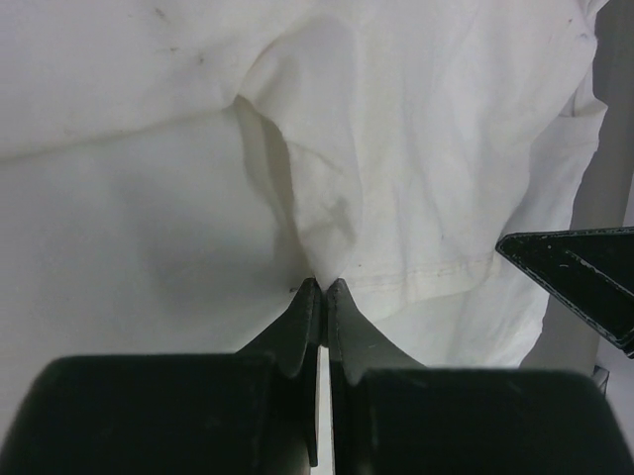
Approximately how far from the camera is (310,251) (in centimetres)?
14.6

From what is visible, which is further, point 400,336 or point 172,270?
point 400,336

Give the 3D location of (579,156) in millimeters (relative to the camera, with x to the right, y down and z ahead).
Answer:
(181, -57, 270)

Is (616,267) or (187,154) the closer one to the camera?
(187,154)

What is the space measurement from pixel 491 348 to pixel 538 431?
266 mm

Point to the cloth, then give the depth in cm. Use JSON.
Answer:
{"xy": [337, 223], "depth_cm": 14.8}

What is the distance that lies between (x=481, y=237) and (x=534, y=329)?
129 mm

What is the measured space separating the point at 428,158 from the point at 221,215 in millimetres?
100

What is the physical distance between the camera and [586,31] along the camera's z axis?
0.213m

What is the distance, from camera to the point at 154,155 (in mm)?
107

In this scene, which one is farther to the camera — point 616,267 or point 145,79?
point 616,267

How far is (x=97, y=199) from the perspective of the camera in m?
0.102

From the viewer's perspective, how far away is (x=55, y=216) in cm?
9.7

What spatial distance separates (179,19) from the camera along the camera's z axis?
101 mm

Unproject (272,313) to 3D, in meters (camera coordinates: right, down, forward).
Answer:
(-0.019, 0.028, 0.147)

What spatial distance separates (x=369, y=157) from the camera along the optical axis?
0.153m

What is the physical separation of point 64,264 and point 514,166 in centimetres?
21.9

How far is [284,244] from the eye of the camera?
142mm
